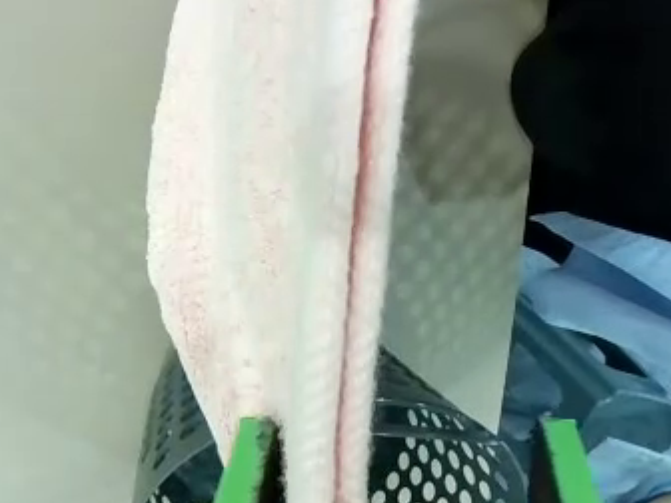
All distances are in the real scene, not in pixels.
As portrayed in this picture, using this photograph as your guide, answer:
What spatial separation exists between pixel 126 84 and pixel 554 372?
44.66 inches

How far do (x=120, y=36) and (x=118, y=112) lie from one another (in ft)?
0.166

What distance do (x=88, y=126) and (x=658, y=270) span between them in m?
0.380

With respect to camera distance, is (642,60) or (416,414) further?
(642,60)

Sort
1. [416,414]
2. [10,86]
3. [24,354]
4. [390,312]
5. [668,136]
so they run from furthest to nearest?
[390,312] → [24,354] → [10,86] → [668,136] → [416,414]

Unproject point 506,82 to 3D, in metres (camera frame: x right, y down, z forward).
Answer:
(0.127, -0.127, 0.521)

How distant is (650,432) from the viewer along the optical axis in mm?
1319

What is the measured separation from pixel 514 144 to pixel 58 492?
1.485ft

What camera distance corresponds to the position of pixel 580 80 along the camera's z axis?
468mm

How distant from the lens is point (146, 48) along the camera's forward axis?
1.491 ft

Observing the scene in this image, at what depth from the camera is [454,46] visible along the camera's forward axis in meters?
0.502

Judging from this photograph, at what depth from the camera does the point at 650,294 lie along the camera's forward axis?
436 millimetres

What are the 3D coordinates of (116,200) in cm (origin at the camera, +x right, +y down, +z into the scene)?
(-15.0, -3.5, 47.9)

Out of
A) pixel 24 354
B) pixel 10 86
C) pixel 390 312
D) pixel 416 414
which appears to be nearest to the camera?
pixel 416 414

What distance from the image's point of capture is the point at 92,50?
0.447 metres

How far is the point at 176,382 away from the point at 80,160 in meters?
0.161

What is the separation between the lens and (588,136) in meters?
0.471

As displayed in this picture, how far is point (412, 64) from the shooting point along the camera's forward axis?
50.2cm

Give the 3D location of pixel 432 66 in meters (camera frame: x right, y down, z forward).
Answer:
(0.068, -0.133, 0.504)

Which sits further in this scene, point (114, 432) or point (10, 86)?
point (114, 432)

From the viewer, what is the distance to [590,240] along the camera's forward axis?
0.480m

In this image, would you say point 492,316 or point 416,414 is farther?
point 492,316

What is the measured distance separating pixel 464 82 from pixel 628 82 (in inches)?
4.98
